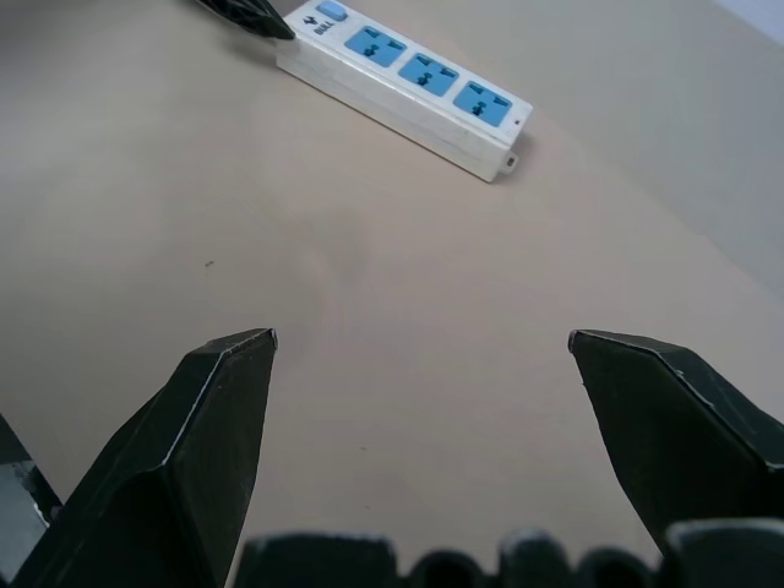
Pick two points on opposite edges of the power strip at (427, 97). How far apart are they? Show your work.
True span ≈ 17.1 cm
Edges: (284, 20), (512, 144)
Apparent span = √((512 − 284)² + (144 − 20)²) = 260 px
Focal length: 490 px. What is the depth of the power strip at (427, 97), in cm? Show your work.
Distance from the camera = focal length × true span ÷ apparent span = 490 × 17.1 ÷ 260 = 32.2 cm
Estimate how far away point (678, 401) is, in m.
0.069
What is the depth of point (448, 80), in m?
0.329
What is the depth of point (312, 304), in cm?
24.6
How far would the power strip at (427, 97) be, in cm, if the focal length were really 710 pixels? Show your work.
Distance from the camera = focal length × true span ÷ apparent span = 710 × 17.1 ÷ 260 = 46.7 cm
